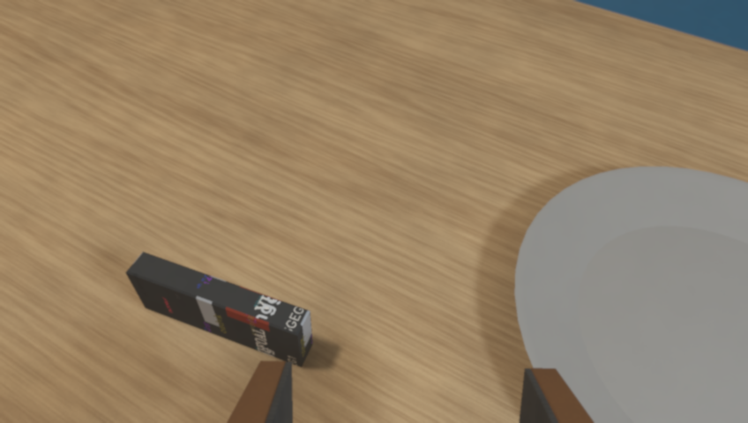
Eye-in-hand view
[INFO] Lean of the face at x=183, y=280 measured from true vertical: 90 deg
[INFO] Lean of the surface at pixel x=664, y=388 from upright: 90 deg
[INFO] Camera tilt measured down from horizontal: 49 deg
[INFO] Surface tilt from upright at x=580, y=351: 69 deg
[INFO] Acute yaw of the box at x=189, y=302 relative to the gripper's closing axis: 19 deg
